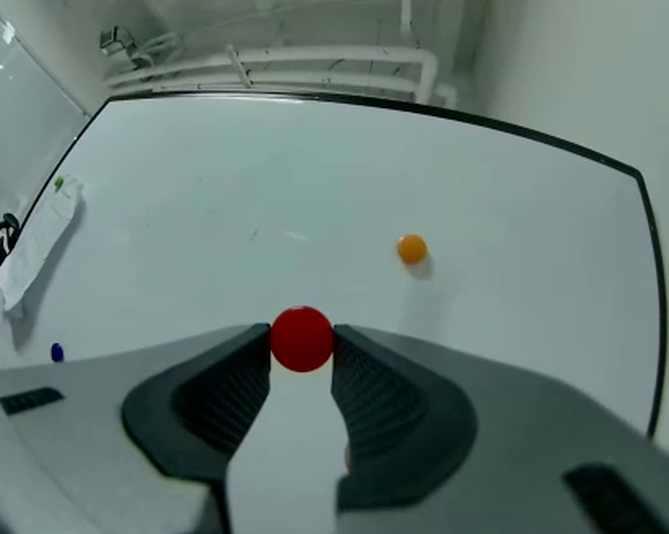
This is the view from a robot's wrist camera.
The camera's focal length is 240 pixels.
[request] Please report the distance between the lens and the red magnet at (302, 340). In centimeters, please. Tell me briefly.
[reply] 11.7 cm or so.
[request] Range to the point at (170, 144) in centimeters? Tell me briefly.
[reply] Looks like 31.8 cm.
